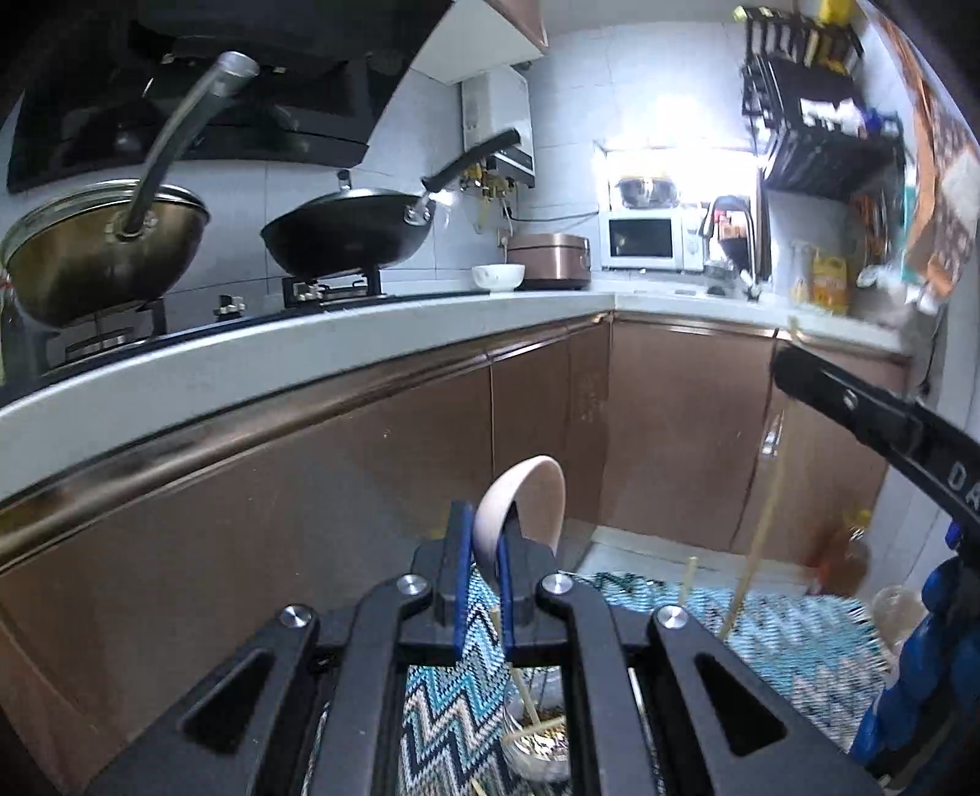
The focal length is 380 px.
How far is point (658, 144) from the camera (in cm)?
110.9
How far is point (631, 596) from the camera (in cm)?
39.5
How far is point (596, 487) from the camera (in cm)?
103.5
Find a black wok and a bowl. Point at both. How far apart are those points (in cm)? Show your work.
Black wok: pixel (348, 230), depth ≈ 48.4 cm
Bowl: pixel (498, 277), depth ≈ 114.8 cm
Difference in the image plane ≈ 29.3 cm
Depth difference = 114.8 - 48.4 = 66.4 cm
Distance = sqrt(difference in the image plane^2 + depth difference^2) = sqrt(29.3^2 + 66.4^2) = 72.6 cm
